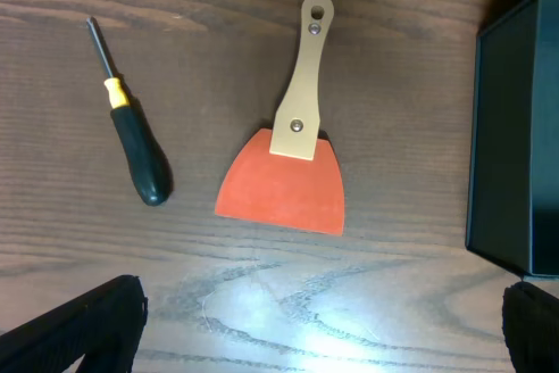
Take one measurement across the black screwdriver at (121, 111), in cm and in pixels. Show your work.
Real size: about 2.3 cm
Edge pixels: (110, 115), (140, 105)
Size in pixels = sqrt((140 - 110)^2 + (115 - 105)^2) = 32 px
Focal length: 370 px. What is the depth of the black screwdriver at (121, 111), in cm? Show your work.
Depth = focal length * real size / size in pixels = 370 * 2.3 / 32 = 26.6 cm
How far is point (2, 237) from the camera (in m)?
0.274
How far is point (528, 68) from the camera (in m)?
0.233
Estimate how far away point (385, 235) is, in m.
0.300
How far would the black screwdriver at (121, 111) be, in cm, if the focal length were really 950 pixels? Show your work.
Depth = focal length * real size / size in pixels = 950 * 2.3 / 32 = 68.3 cm
